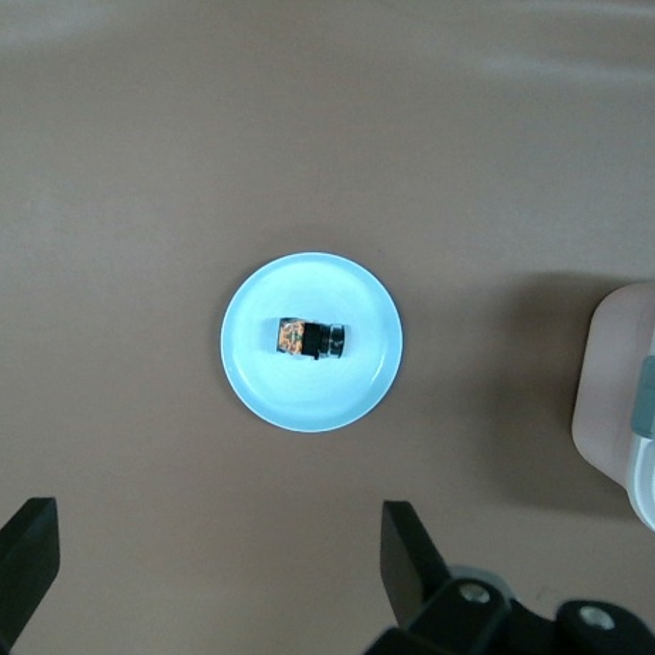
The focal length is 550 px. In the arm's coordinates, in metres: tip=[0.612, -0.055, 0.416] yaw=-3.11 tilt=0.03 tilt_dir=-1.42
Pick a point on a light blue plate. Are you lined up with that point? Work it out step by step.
Light blue plate: pixel (298, 392)
Going straight down, the gripper lands at: (246, 361)
Offset right in the image ≈ 0.054 m
Offset up in the image ≈ -0.035 m
Image right, in the arm's axes = (cos(yaw), sin(yaw)) = (cos(-3.11), sin(-3.11)) = (-1.000, -0.032)
Image up, in the arm's axes = (-sin(yaw), cos(yaw)) = (0.032, -1.000)
Move = offset right × image right + offset up × image up = 0.054 × (-1.000, -0.032) + (-0.035) × (0.032, -1.000) = (-0.055, 0.033) m
New position = tip + move = (0.612, -0.055) + (-0.055, 0.033) = (0.557, -0.022) m
Length of the move = √((-0.055)² + 0.033²) = 0.064 m
Lined up (within 0.02 m)? 0.064 ≥ 0.02, so no
